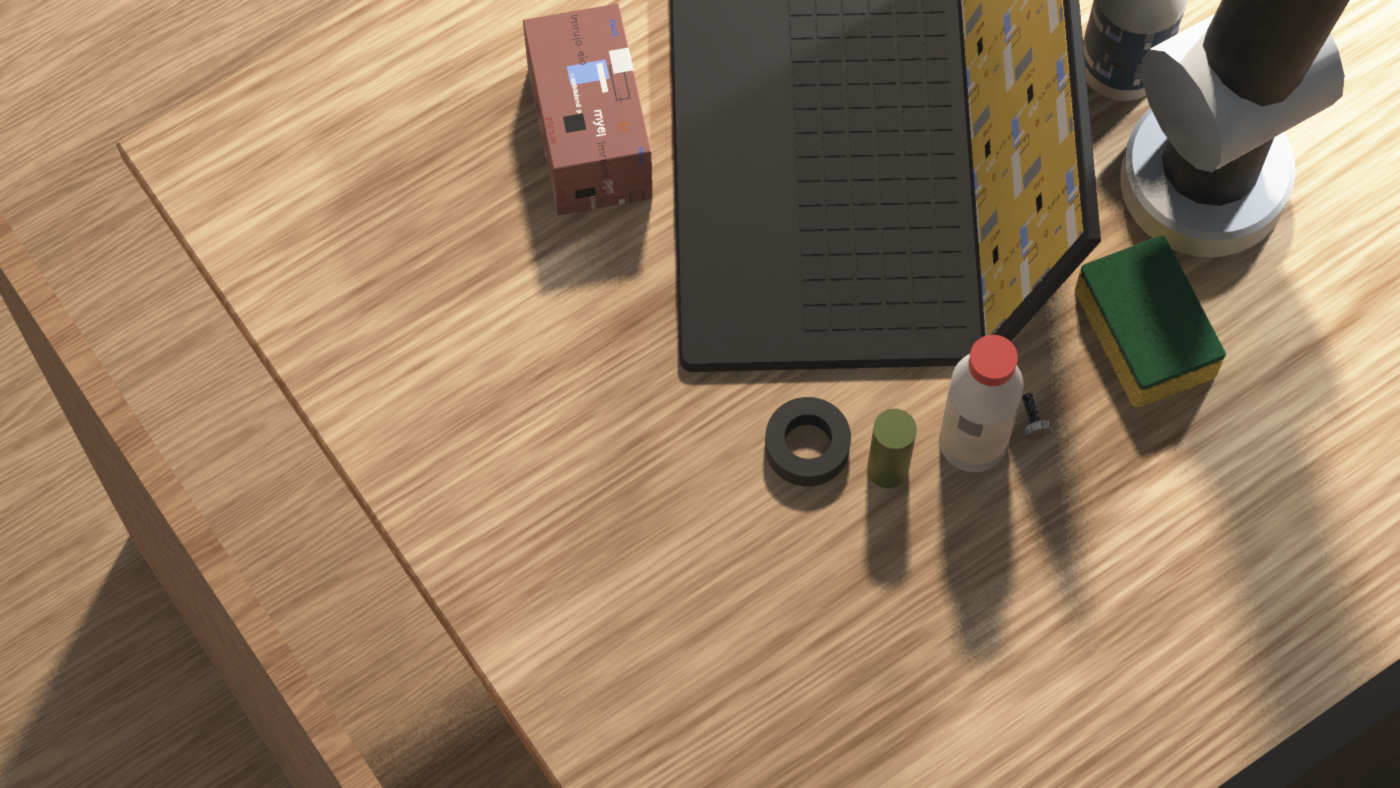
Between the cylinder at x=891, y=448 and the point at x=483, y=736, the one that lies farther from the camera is the point at x=483, y=736.
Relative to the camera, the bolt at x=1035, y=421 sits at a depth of 1.9 metres.
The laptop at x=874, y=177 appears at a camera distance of 2.0 metres.
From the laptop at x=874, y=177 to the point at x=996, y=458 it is 0.2 metres.
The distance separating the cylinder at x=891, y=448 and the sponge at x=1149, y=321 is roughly 0.2 metres.
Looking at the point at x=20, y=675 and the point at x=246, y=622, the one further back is the point at x=20, y=675.
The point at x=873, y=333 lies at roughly 1.9 metres from the camera.
